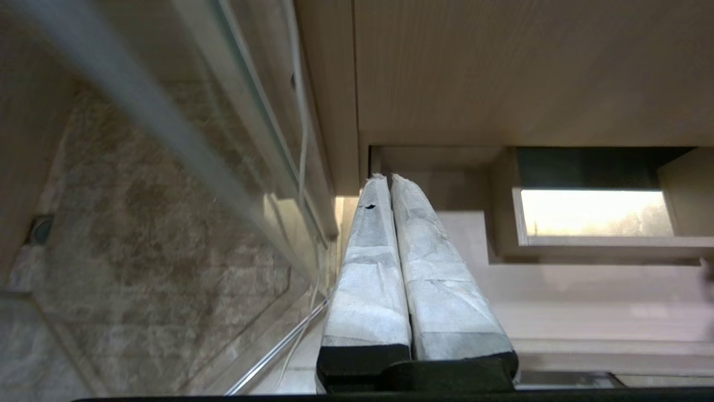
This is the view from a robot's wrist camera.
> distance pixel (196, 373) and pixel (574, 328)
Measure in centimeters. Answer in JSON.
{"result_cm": 77.1}
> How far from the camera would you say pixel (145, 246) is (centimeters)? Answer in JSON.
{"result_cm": 90.3}
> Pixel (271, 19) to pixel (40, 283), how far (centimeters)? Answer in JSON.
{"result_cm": 97.8}
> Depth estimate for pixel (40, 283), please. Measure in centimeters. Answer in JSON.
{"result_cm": 88.0}
